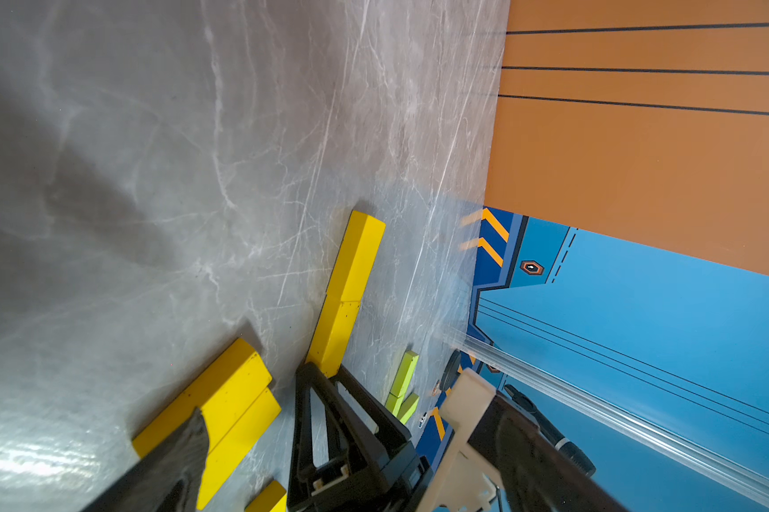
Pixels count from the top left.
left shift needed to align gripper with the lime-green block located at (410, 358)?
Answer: no
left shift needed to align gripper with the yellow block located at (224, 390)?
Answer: yes
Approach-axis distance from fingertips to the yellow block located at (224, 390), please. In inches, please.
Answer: 1.6
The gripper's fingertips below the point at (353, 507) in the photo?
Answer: no
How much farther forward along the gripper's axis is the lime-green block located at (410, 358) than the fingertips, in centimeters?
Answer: 26.3
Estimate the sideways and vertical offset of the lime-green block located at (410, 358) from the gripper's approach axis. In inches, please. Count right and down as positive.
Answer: (3.2, 8.9)
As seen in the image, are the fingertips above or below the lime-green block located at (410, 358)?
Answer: below
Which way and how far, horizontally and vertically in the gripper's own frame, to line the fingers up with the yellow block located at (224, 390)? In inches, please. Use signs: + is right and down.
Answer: (-2.5, 1.2)
